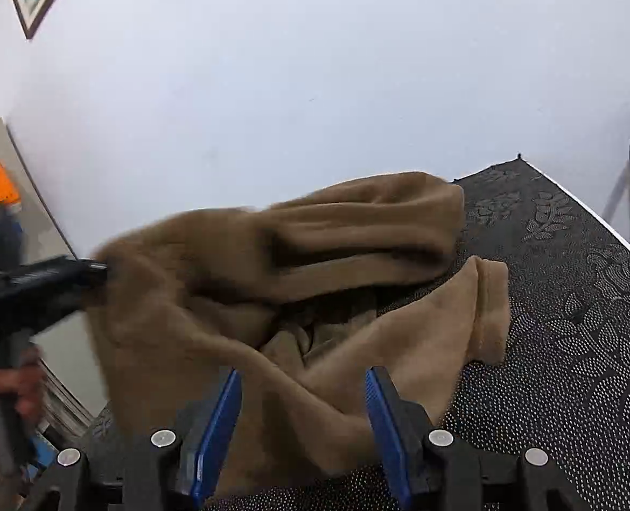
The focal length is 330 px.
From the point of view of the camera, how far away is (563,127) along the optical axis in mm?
564

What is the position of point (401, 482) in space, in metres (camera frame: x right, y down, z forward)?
(0.023, 0.056, 0.066)

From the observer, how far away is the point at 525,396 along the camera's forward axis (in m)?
0.189

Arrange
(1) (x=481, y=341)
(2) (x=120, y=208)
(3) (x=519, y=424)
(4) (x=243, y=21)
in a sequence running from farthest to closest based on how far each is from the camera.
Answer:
(2) (x=120, y=208)
(4) (x=243, y=21)
(1) (x=481, y=341)
(3) (x=519, y=424)

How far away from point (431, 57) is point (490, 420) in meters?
0.675

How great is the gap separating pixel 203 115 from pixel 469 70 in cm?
62.8

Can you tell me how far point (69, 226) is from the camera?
1.051 m

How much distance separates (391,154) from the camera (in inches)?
27.67

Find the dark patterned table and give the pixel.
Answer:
(592,367)

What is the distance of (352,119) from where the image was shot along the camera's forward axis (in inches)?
26.94

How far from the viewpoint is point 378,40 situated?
585 millimetres

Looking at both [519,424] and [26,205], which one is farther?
[26,205]

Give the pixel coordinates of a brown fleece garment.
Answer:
(296,286)

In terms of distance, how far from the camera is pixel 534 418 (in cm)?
16.9

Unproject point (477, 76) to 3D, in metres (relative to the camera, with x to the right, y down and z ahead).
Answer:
(0.349, -0.391, 0.574)

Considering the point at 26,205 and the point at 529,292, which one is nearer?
the point at 529,292

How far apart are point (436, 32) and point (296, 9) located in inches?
11.83

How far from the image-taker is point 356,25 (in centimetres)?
57.7

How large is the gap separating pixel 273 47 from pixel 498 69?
0.494 metres

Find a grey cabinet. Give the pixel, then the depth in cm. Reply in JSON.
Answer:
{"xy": [42, 234], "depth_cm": 100.6}
